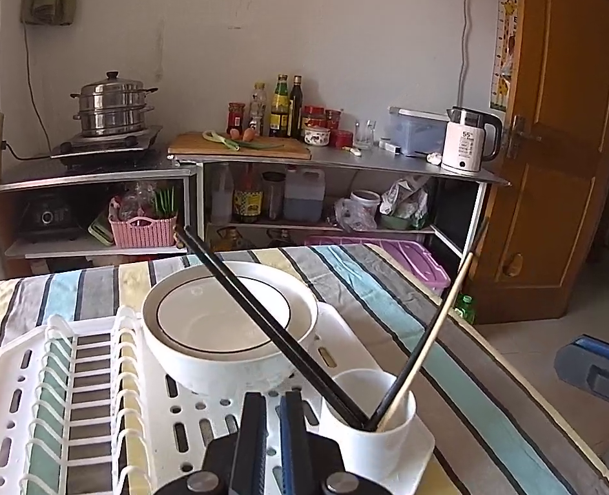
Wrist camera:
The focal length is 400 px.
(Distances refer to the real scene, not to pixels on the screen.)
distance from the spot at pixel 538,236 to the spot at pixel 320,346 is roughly 163.7 cm
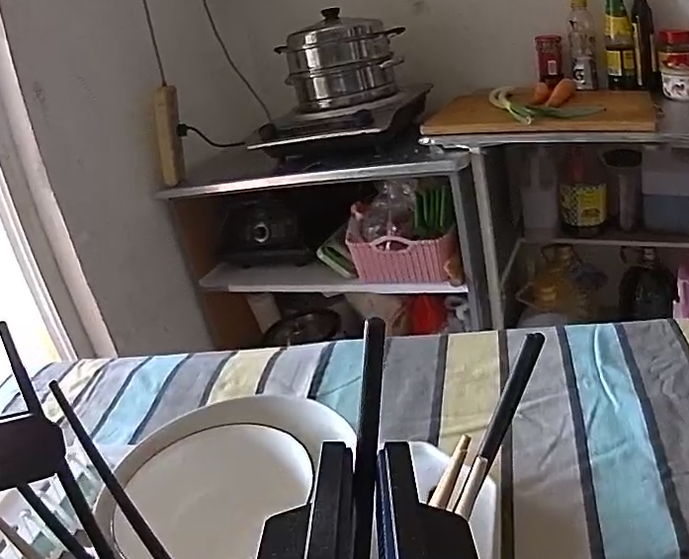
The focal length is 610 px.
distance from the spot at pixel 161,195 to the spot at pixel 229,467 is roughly 114.0 cm
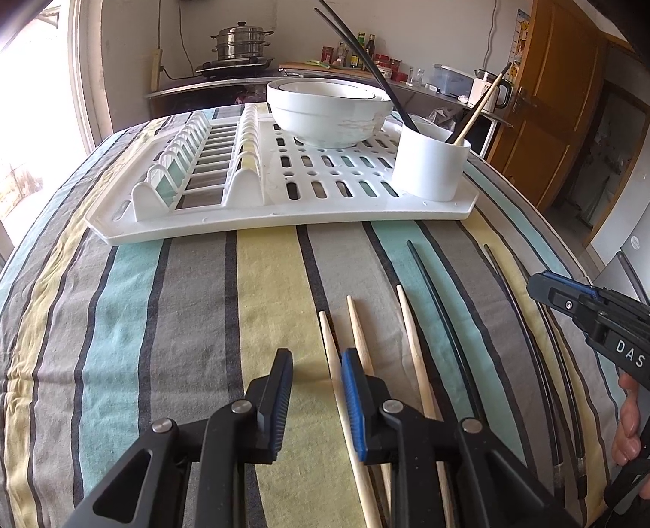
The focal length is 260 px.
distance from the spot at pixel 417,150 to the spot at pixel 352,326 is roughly 16.4 cm
